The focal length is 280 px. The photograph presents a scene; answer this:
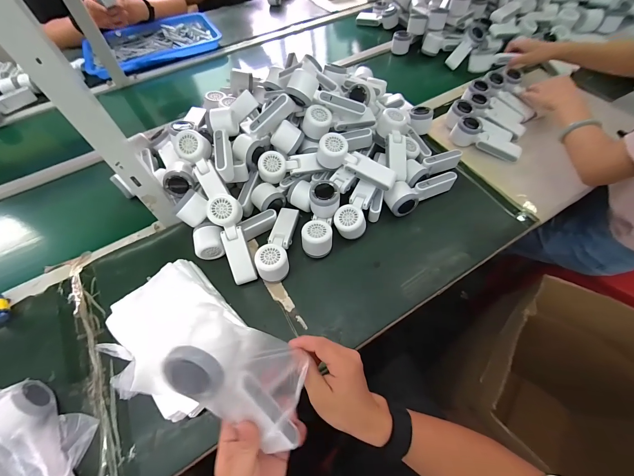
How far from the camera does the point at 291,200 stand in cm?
57.8

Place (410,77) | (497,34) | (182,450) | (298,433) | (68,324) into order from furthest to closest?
(410,77), (497,34), (68,324), (182,450), (298,433)

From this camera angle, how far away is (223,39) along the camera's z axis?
3.477ft

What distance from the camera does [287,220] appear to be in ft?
1.848

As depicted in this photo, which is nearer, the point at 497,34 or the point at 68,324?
the point at 68,324

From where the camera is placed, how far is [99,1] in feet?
2.932

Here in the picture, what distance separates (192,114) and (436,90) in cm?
80.3

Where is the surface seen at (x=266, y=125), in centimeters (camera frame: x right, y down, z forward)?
(-10.3, -23.0, 56.6)

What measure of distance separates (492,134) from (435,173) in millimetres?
203

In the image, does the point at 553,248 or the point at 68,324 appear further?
the point at 553,248

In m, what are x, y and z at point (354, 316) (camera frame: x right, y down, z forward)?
(0.067, 0.139, 0.488)

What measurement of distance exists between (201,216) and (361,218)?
1.003 feet

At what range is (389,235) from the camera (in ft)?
1.857

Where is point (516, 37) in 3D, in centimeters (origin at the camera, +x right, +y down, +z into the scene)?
(60.9, -61.4, 84.2)

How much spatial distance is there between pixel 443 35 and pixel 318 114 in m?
0.664

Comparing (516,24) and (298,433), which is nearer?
(298,433)

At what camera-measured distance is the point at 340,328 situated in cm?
47.5

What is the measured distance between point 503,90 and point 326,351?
0.842 metres

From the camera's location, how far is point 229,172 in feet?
1.808

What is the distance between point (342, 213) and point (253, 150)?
0.743ft

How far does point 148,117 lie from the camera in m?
1.013

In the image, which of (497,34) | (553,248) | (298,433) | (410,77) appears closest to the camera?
(298,433)

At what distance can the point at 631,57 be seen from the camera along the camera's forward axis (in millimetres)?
685
